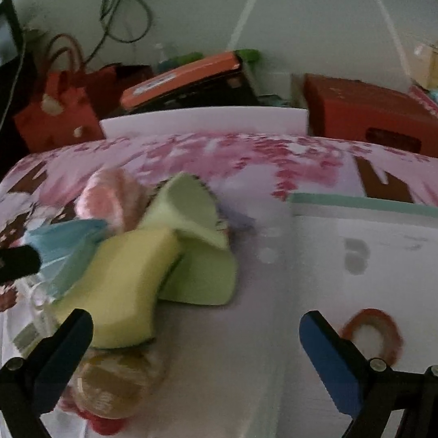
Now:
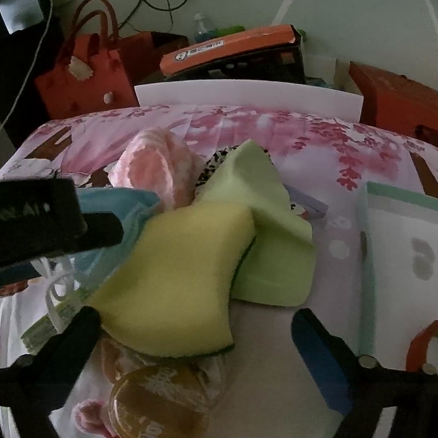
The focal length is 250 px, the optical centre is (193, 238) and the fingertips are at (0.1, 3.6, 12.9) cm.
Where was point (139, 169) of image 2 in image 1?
[97, 201]
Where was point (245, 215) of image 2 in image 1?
[169, 236]
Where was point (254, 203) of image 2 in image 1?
[180, 224]
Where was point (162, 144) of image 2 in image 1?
[112, 181]
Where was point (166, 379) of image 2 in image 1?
[115, 362]
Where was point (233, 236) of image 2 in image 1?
[159, 253]
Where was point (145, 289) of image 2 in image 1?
[93, 298]
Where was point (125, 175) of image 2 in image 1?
[84, 208]
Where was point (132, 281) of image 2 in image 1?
[84, 293]
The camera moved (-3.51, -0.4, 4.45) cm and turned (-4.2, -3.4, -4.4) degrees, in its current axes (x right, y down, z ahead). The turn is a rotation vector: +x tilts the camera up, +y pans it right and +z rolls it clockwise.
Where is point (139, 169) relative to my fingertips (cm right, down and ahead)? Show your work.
Match in image 1: (97, 201)
Lens distortion: too large to triangulate
Estimated depth: about 17.0 cm
Right of the camera: about -3.8 cm
Down from the camera: about -4.9 cm
Offset = (right, down, depth) - fingertips = (-3.8, -4.9, 17.0) - (0.1, 3.6, 12.9) = (-3.9, -8.5, 4.1) cm
Would the fingertips close on that exact spot? no
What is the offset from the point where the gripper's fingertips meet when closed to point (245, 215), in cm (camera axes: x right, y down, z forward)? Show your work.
Match in image 1: (169, 236)
Lens distortion: small
Corrected for the turn = (169, 236) rotated by (4.2, 3.4, 4.4) degrees = (185, 216)
Parallax in x = 185 - 245 = -60 px
Pixels from centre = 185 - 193 = -8 px
Depth = (focal length * move right - pixels from centre * move ahead) / parallax = (250 * (-3.51) - (-8) * 4.45) / (-60) = (-877.5 - (-35.6)) / (-60) = -841.9 / (-60) = 14.0 cm
Right of the camera = (x - centre x) * depth / focal length = (245 - 193) * 14.0 / 250 = 2.9 cm
Down from the camera = (y - centre y) * depth / focal length = (215 - 238) * 14.0 / 250 = -1.3 cm
Offset = (right, down, depth) - fingertips = (2.9, -1.3, 14.0) - (0.1, 3.6, 12.9) = (2.8, -4.9, 1.1) cm
Would the fingertips close on that exact spot? no
